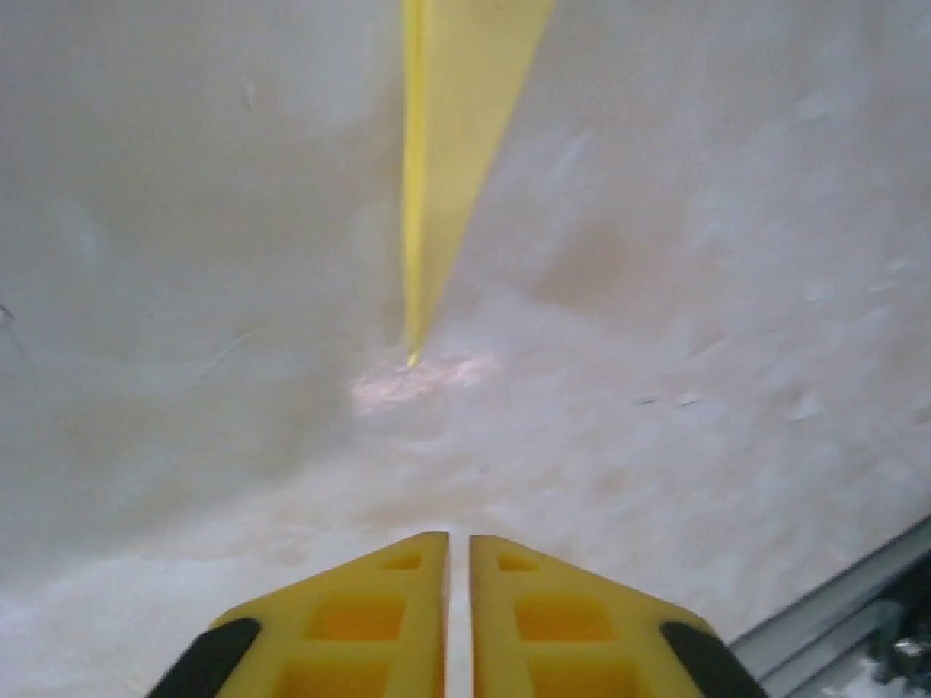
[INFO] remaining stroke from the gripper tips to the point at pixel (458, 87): 4.0 centimetres
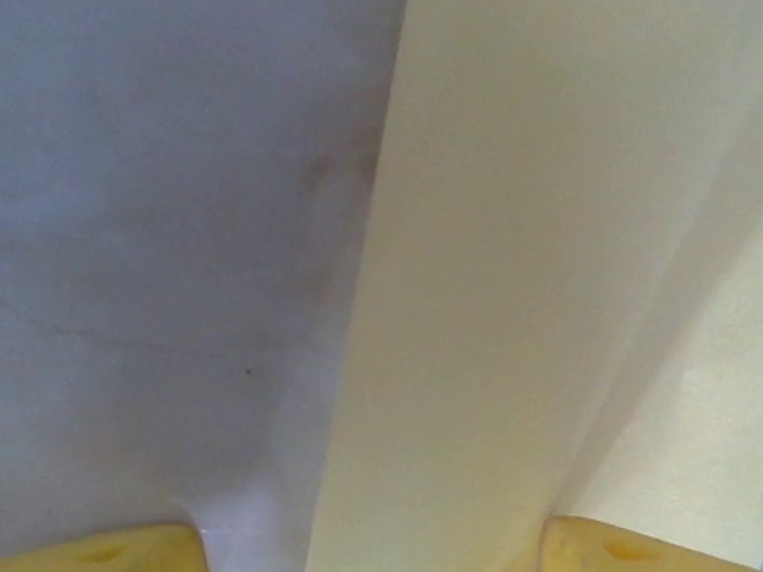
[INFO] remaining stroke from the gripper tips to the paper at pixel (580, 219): 1.3 centimetres
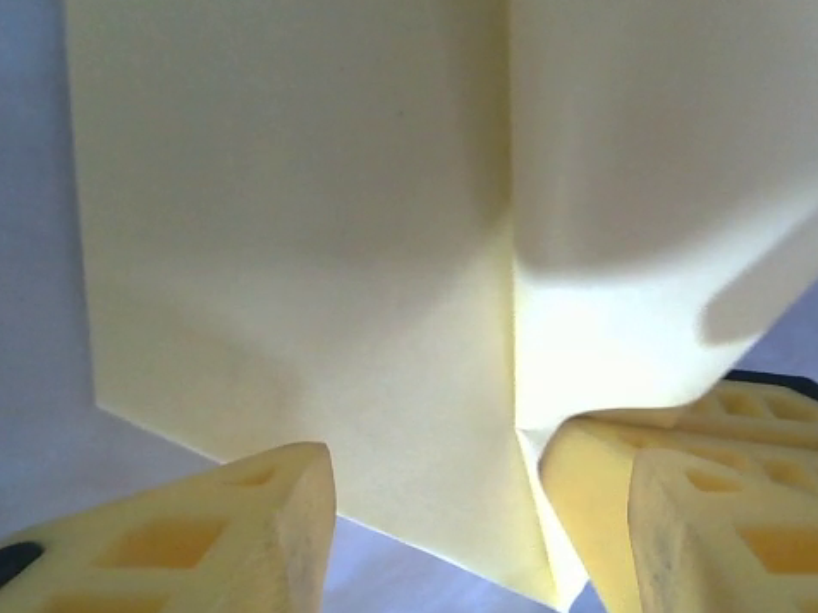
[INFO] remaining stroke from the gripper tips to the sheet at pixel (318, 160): 1.5 centimetres
